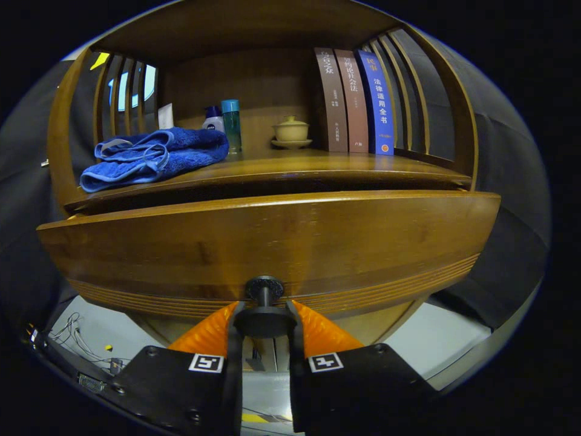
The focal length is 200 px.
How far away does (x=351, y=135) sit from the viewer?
31.7cm

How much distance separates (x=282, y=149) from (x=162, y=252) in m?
0.345

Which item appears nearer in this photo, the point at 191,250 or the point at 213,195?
the point at 191,250

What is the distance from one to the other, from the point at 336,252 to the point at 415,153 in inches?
11.44

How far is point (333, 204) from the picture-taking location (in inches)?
4.45

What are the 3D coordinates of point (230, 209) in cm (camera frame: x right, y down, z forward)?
(-3.3, -0.6, 10.7)

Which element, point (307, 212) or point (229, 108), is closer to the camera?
point (307, 212)

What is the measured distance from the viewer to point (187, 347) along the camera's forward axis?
0.068 meters

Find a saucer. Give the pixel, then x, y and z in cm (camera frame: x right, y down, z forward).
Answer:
[291,145], at (0.5, -16.8, 37.4)

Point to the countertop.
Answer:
(311, 166)

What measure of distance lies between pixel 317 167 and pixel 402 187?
8.3 cm

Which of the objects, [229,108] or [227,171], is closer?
[227,171]

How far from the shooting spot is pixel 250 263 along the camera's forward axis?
0.123m

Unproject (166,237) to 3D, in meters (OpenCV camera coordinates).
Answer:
(-0.079, 0.014, 0.109)

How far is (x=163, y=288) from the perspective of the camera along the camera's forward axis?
0.125 m

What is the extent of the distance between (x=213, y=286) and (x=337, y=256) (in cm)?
9.1

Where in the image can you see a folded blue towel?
(157, 156)

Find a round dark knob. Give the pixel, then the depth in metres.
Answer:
(264,315), 0.093 metres

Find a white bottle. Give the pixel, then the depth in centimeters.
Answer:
(213, 120), 36.6 centimeters

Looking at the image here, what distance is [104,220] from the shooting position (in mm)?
97

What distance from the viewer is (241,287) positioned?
0.428 ft

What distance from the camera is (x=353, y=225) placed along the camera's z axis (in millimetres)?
120
